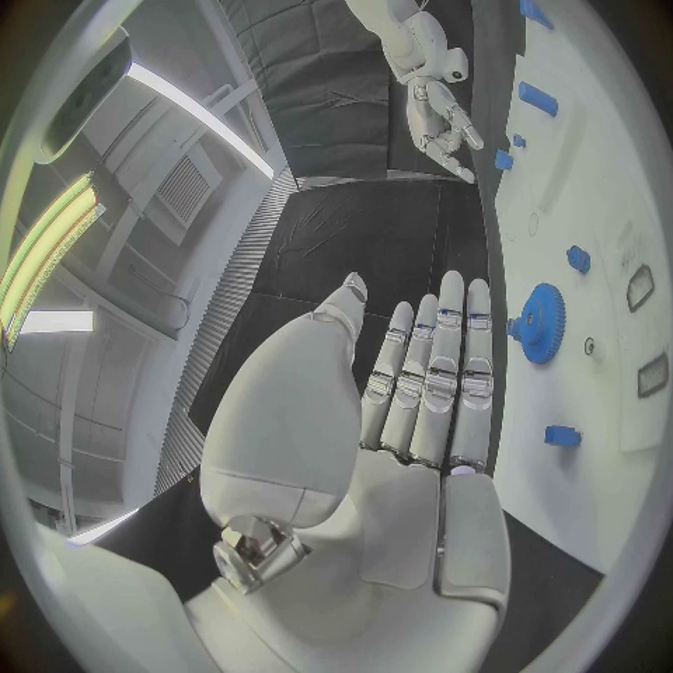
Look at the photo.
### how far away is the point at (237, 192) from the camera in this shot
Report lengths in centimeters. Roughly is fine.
Approximately 171 cm.

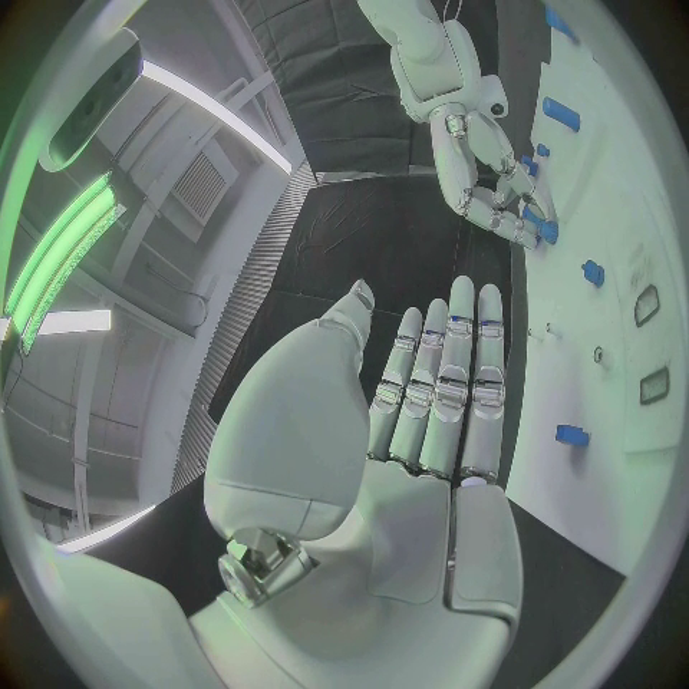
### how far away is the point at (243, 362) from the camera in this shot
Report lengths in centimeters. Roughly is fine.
Approximately 108 cm.

